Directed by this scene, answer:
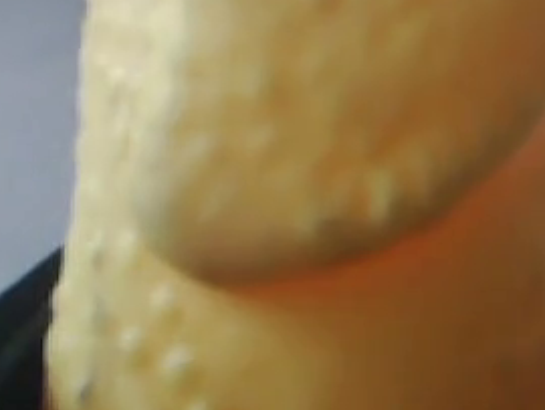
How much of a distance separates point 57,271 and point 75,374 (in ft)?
0.065

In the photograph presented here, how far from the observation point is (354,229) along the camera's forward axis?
8.1 centimetres

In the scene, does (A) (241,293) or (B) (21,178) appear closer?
(A) (241,293)

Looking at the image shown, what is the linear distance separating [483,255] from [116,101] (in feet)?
0.115

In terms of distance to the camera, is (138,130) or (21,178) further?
(21,178)

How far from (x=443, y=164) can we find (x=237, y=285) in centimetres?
2.0

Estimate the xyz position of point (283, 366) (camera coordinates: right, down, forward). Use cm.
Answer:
(0.1, 1.3, 8.3)

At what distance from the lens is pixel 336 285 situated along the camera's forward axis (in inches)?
3.27

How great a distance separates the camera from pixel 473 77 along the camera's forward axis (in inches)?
3.23

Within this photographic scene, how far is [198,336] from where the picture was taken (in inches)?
3.31

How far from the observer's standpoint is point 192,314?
0.084 meters

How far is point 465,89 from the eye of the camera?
3.23 inches

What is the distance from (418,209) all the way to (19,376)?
3.8 centimetres

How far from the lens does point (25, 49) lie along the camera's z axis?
0.770 metres

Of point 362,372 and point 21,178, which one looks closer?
point 362,372

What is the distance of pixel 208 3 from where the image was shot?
0.275ft

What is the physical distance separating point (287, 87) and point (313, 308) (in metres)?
0.018

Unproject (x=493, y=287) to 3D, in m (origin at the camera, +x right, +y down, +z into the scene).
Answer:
(0.019, 0.007, 0.086)

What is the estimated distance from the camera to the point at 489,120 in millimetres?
83

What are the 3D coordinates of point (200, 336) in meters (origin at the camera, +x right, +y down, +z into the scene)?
(-0.006, 0.011, 0.084)
